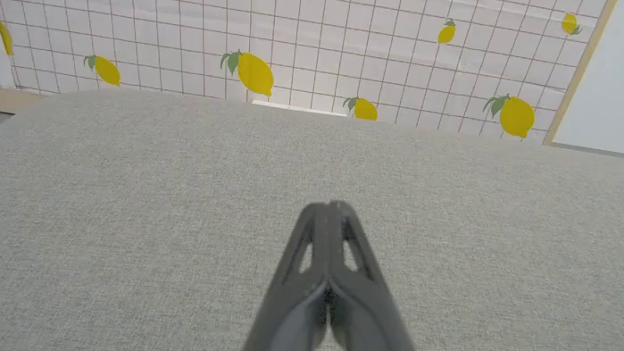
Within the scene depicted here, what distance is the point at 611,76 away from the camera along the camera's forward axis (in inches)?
42.74

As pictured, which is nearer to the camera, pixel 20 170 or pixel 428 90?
pixel 20 170

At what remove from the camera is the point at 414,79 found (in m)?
0.94

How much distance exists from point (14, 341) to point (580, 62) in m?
1.03

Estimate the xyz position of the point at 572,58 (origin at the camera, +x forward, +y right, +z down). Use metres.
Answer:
(0.889, 0.538, -0.242)

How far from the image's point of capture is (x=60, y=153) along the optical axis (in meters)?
0.35

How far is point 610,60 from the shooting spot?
3.494ft

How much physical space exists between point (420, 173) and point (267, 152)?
13.3 cm

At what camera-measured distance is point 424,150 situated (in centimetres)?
41.4

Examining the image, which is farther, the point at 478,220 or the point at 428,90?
the point at 428,90

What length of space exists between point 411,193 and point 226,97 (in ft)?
2.43

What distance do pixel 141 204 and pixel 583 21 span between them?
91.6cm

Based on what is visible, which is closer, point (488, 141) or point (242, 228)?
point (242, 228)

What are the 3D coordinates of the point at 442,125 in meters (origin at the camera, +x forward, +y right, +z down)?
(0.988, 0.297, -0.114)

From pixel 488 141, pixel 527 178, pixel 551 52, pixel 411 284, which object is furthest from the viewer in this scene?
pixel 551 52

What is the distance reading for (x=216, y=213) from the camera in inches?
11.73

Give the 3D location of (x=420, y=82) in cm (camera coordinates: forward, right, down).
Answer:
(94.5, 23.8, -20.2)

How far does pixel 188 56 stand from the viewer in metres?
0.96

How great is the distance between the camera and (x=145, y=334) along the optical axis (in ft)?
0.72

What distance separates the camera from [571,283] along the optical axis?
10.79 inches

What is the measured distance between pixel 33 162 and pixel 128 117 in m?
0.10

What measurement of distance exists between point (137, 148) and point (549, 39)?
0.85 metres

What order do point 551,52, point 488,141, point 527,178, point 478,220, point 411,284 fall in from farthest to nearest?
point 551,52 > point 488,141 > point 527,178 > point 478,220 > point 411,284
